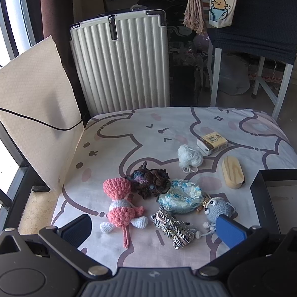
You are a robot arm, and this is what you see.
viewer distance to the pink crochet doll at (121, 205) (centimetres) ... 37
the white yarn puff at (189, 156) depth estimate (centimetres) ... 45
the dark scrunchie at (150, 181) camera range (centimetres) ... 40
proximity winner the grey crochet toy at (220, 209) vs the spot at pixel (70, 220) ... grey crochet toy at (220, 209)
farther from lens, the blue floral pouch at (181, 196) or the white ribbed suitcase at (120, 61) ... white ribbed suitcase
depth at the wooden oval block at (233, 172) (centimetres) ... 43
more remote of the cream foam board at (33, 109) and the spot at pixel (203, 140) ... spot at pixel (203, 140)
